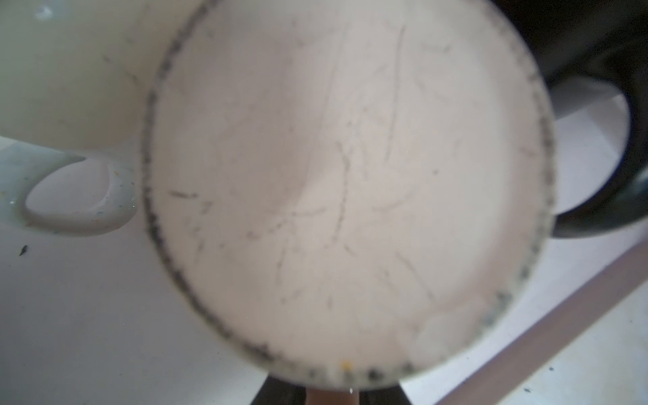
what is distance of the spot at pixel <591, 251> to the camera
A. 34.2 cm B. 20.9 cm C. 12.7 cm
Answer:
C. 12.7 cm
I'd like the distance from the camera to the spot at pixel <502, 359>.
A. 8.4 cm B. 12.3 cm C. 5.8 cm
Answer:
B. 12.3 cm
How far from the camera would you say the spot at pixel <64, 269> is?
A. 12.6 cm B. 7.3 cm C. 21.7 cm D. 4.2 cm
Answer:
A. 12.6 cm
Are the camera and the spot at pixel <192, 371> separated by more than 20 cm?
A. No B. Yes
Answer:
A. No
